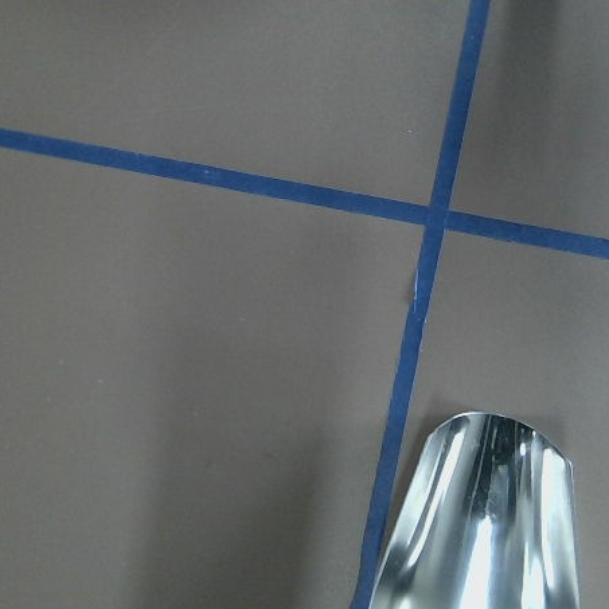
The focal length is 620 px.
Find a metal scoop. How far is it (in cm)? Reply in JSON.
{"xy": [479, 565], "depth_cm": 29.9}
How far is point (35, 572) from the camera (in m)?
0.332
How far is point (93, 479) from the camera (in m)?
0.331
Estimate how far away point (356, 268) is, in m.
0.324
